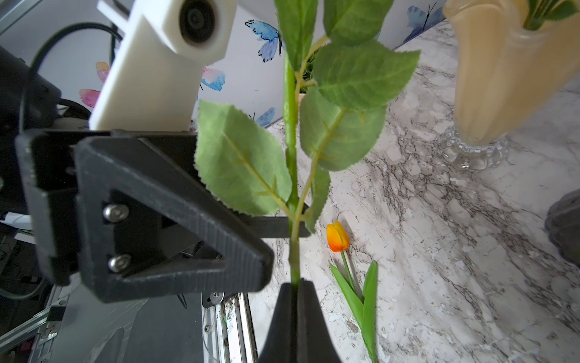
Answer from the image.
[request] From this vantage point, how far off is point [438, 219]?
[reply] About 31.0 centimetres.
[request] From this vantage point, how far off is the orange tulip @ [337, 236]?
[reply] About 32.0 centimetres.
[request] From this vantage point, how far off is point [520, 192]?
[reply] About 28.8 centimetres.
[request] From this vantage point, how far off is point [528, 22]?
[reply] About 15.3 centimetres.
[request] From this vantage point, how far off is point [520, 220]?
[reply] About 27.5 centimetres.
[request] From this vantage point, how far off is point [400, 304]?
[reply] About 28.1 centimetres.
